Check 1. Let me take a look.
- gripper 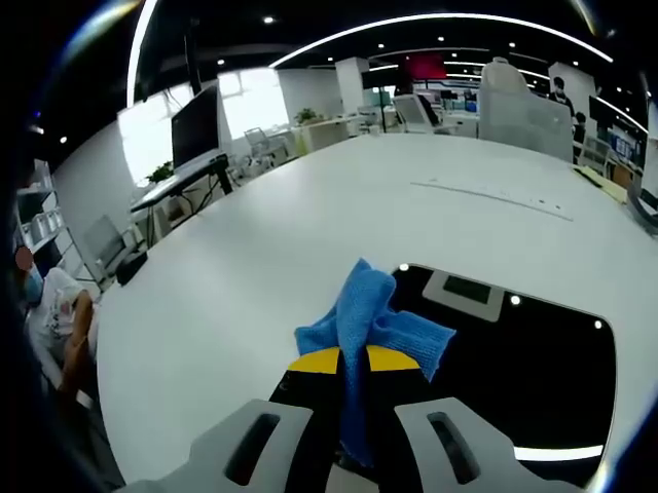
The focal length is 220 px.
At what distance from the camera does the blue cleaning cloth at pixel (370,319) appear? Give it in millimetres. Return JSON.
{"value_mm": 117}

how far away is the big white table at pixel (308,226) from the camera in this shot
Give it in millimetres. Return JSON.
{"value_mm": 281}

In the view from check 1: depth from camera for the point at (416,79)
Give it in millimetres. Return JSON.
{"value_mm": 1923}

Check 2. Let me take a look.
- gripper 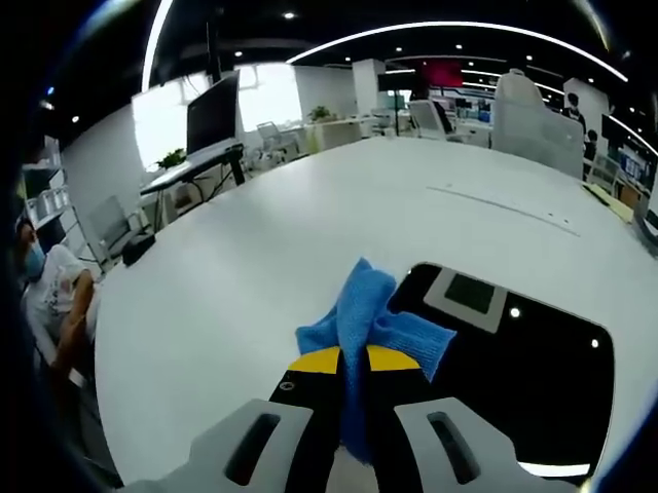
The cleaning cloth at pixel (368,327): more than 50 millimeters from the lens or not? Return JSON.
{"value": true}

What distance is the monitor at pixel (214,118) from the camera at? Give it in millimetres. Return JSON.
{"value_mm": 499}

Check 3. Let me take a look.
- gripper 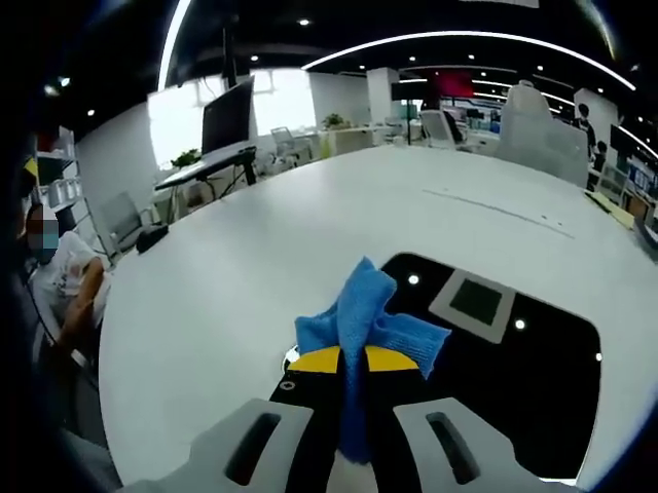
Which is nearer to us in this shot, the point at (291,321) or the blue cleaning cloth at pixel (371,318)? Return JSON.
{"value": "blue cleaning cloth at pixel (371,318)"}

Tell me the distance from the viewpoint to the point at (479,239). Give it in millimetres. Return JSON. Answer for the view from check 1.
{"value_mm": 198}

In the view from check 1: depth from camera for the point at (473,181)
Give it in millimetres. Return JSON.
{"value_mm": 320}

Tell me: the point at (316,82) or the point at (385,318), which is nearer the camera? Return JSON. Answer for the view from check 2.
{"value": "point at (385,318)"}

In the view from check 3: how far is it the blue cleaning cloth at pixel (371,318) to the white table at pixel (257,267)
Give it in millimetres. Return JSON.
{"value_mm": 158}

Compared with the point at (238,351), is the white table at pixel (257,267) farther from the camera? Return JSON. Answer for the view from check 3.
{"value": true}

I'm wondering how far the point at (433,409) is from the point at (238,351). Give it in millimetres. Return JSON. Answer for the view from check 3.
{"value_mm": 143}

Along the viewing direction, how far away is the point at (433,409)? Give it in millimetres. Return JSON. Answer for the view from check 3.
{"value_mm": 51}

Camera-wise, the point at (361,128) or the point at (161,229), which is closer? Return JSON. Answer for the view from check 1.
{"value": "point at (161,229)"}

